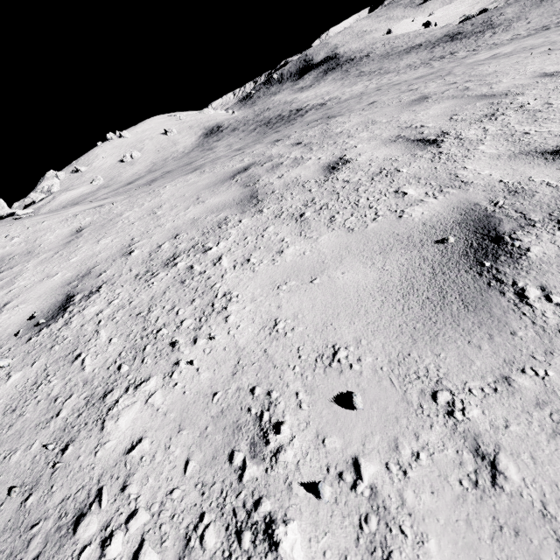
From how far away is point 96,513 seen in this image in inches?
37.9

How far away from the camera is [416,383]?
1.02 metres

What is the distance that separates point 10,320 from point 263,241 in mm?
2360

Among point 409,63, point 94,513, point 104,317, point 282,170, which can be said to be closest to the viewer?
point 94,513

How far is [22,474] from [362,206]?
2.57 metres

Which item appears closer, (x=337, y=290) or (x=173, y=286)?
(x=337, y=290)

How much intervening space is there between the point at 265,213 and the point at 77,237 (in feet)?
10.6

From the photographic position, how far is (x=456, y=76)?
725 centimetres

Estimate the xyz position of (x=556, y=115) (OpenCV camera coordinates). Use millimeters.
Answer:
(2820, -1680, 2852)

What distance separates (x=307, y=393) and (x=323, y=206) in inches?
74.0

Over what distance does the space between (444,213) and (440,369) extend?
1.28 metres

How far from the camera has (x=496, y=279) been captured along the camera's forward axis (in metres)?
1.31

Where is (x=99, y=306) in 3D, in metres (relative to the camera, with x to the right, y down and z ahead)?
(-1.42, 0.21, 2.20)

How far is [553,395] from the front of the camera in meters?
0.88

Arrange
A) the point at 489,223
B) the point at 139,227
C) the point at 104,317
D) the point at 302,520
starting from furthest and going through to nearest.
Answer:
the point at 139,227 → the point at 104,317 → the point at 489,223 → the point at 302,520

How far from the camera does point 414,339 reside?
1172mm

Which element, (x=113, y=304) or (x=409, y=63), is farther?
(x=409, y=63)

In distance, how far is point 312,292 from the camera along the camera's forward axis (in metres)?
1.61

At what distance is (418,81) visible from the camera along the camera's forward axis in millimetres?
10336

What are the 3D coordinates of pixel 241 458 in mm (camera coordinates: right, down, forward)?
(-136, 624, 977)

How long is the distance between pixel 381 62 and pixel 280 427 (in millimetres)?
102735

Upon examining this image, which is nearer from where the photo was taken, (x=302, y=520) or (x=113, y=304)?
(x=302, y=520)

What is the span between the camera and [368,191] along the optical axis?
8.50ft
